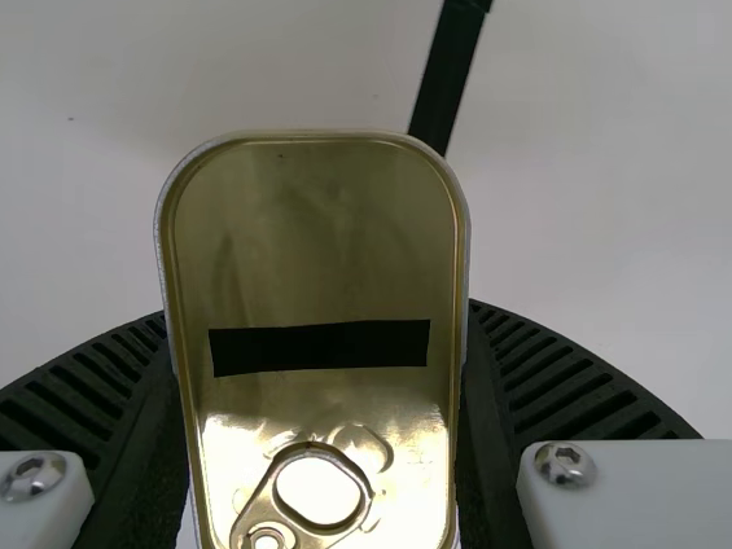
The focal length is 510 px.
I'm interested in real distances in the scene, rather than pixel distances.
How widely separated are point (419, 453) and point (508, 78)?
6.60 inches

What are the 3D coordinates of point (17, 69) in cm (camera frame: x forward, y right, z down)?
(19.2, -13.2, -7.8)

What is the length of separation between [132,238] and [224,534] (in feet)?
0.470

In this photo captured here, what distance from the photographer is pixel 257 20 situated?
7.75 inches

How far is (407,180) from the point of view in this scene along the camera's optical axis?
0.091 metres

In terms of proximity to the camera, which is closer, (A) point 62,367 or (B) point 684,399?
(A) point 62,367

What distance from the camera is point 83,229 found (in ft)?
0.666

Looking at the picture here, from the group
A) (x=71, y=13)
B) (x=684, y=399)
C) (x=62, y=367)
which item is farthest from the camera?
(x=684, y=399)

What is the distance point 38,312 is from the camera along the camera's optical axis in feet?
0.677

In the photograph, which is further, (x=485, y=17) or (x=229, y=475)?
(x=485, y=17)

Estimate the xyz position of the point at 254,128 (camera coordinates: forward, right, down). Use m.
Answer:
(0.203, -0.044, -0.058)

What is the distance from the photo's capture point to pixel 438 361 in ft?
0.314

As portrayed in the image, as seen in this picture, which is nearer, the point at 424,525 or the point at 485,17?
the point at 424,525

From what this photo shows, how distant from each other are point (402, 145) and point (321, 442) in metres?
0.057

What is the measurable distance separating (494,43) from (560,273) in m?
0.101

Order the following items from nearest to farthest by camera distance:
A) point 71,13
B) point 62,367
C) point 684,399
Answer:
point 62,367 → point 71,13 → point 684,399

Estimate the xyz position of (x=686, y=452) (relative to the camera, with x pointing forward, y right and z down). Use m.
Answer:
(0.063, 0.040, 0.022)

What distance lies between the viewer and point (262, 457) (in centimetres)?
9.5

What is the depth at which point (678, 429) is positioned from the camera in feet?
0.239

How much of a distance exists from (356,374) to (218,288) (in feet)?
0.098

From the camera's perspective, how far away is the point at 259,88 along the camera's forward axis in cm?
20.1

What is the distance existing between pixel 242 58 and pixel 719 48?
0.200 meters

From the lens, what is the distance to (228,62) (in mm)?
198
